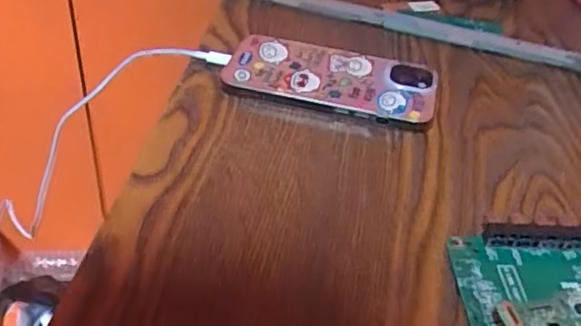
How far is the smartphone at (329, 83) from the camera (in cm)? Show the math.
Edge pixels: (229, 60), (435, 99)
Actual size across the view ≈ 14.4 cm
Size in pixels = √((435 - 229)² + (99 - 60)²) = 210 px
Focal length ≈ 610 px
Depth = focal length · actual size / size in pixels = 610 · 14.4 / 210 = 41.8 cm
